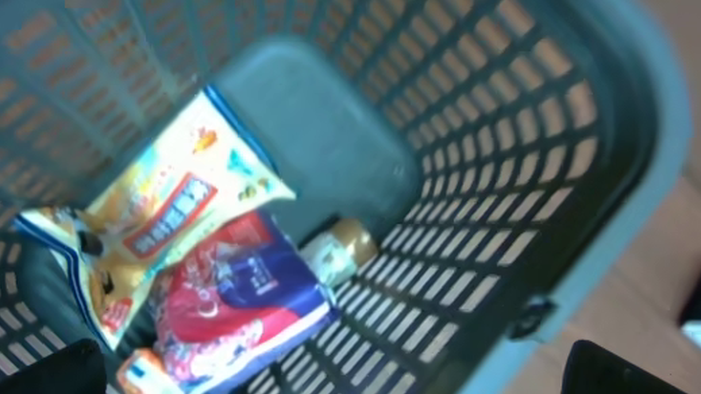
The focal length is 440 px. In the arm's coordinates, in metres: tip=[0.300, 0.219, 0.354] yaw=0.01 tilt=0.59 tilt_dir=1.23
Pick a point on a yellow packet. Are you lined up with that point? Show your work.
Yellow packet: at (161, 201)
Where the gripper would land: (252, 283)
Error right in the picture ~ -0.075 m
Error up in the picture ~ 0.066 m
Picture right, in the arm's axes = (cos(yaw), sin(yaw)) = (cos(0.01), sin(0.01)) = (1.000, 0.010)
Picture up, in the arm's axes = (-sin(yaw), cos(yaw)) = (-0.010, 1.000)
Move = error right * picture right + error up * picture up = -0.075 * (1.000, 0.010) + 0.066 * (-0.010, 1.000) = (-0.076, 0.065) m
New position = tip + move = (0.300, 0.219) + (-0.076, 0.065) = (0.224, 0.284) m
Distance to move = sqrt((-0.076)**2 + 0.065**2) = 0.100 m
Lined up (within 0.02 m)? 0.100 >= 0.02, so no
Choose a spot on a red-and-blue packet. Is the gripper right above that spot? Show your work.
Red-and-blue packet: at (238, 308)
Where the gripper would land: (252, 283)
Error right in the picture ~ -0.010 m
Error up in the picture ~ -0.016 m
Picture right, in the arm's axes = (cos(yaw), sin(yaw)) = (cos(0.01), sin(0.01)) = (1.000, 0.010)
Picture up, in the arm's axes = (-sin(yaw), cos(yaw)) = (-0.010, 1.000)
Move = error right * picture right + error up * picture up = -0.010 * (1.000, 0.010) + (-0.016) * (-0.010, 1.000) = (-0.010, -0.016) m
New position = tip + move = (0.300, 0.219) + (-0.010, -0.016) = (0.290, 0.203) m
Distance to move = sqrt((-0.010)**2 + (-0.016)**2) = 0.019 m
Lined up (within 0.02 m)? 0.019 < 0.02, so yes
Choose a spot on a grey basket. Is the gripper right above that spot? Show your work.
Grey basket: at (542, 167)
Where the gripper would land: (252, 283)
Error right in the picture ~ 0.184 m
Error up in the picture ~ 0.081 m
Picture right, in the arm's axes = (cos(yaw), sin(yaw)) = (cos(0.01), sin(0.01)) = (1.000, 0.010)
Picture up, in the arm's axes = (-sin(yaw), cos(yaw)) = (-0.010, 1.000)
Move = error right * picture right + error up * picture up = 0.184 * (1.000, 0.010) + 0.081 * (-0.010, 1.000) = (0.183, 0.083) m
New position = tip + move = (0.300, 0.219) + (0.183, 0.083) = (0.483, 0.302) m
Distance to move = sqrt(0.183**2 + 0.083**2) = 0.201 m
Lined up (within 0.02 m)? 0.201 >= 0.02, so no
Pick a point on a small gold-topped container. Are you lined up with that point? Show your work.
Small gold-topped container: at (339, 247)
Where the gripper would land: (252, 283)
Error right in the picture ~ 0.081 m
Error up in the picture ~ 0.028 m
Picture right, in the arm's axes = (cos(yaw), sin(yaw)) = (cos(0.01), sin(0.01)) = (1.000, 0.010)
Picture up, in the arm's axes = (-sin(yaw), cos(yaw)) = (-0.010, 1.000)
Move = error right * picture right + error up * picture up = 0.081 * (1.000, 0.010) + 0.028 * (-0.010, 1.000) = (0.081, 0.029) m
New position = tip + move = (0.300, 0.219) + (0.081, 0.029) = (0.381, 0.248) m
Distance to move = sqrt(0.081**2 + 0.029**2) = 0.086 m
Lined up (within 0.02 m)? 0.086 >= 0.02, so no
